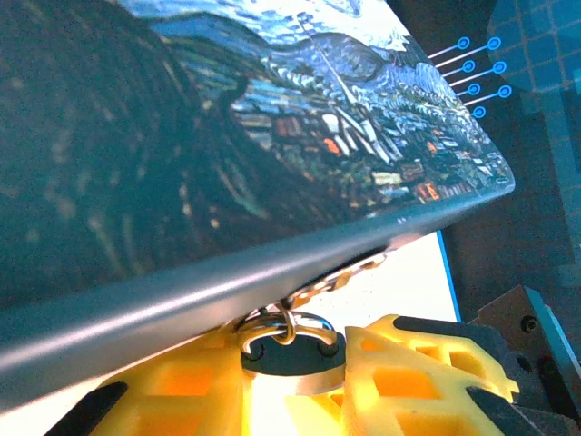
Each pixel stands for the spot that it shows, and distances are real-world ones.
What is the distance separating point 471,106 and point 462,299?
324mm

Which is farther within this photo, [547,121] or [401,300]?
[547,121]

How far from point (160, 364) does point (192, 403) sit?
0.62 inches

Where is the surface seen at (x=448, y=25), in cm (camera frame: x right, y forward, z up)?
(25.1, 55.5, 30.4)

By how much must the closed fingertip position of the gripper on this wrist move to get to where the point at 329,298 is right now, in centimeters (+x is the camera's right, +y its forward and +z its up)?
(2.9, 17.7, -2.7)

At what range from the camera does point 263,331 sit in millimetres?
79

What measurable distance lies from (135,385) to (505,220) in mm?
618

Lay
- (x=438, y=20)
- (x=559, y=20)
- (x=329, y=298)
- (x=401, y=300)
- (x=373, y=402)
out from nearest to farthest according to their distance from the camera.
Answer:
(x=373, y=402), (x=329, y=298), (x=401, y=300), (x=559, y=20), (x=438, y=20)

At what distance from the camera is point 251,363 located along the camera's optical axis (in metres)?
0.080

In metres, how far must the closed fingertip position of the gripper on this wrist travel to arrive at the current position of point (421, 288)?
0.395

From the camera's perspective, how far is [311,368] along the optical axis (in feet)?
0.259

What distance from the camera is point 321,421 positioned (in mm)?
99

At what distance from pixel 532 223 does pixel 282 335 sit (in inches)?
23.23

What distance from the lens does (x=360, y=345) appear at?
0.079 meters

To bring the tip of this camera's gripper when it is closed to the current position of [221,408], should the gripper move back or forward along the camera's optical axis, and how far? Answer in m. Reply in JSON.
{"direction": "back", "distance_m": 0.036}

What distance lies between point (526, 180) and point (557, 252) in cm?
11.7

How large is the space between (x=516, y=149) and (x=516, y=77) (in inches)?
4.13

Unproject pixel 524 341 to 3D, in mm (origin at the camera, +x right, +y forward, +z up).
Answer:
(86, 129, -46)

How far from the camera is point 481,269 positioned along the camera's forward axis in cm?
58.9

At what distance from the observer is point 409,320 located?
12.1 centimetres

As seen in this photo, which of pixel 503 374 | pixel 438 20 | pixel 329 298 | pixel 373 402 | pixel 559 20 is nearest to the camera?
pixel 373 402

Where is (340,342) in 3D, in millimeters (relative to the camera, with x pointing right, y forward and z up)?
(12, 84, -30)

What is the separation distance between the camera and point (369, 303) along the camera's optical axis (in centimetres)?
32.2

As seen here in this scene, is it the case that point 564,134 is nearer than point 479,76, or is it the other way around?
point 564,134

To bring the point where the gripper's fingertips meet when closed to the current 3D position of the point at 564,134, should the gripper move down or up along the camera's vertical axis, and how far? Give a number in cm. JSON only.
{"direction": "up", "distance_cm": 15.2}

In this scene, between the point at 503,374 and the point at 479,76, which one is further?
the point at 479,76

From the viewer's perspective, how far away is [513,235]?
0.555m
